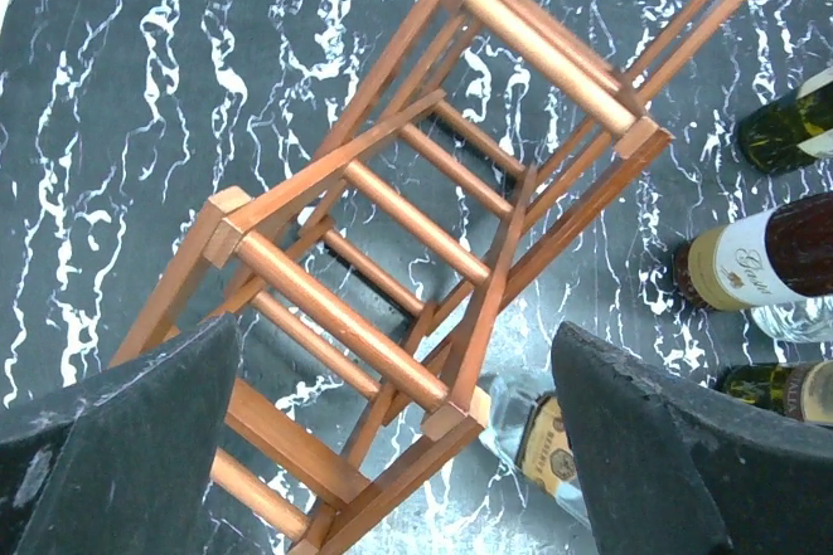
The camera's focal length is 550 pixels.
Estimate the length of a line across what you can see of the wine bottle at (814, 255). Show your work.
True span ~ 7.1 cm
Edge pixels: (802, 200), (823, 294)
Span in the image = sqrt((823 - 802)**2 + (294 - 200)**2) = 96 px
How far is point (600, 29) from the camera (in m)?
0.550
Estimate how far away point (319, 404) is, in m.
0.414
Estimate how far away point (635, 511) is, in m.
0.094
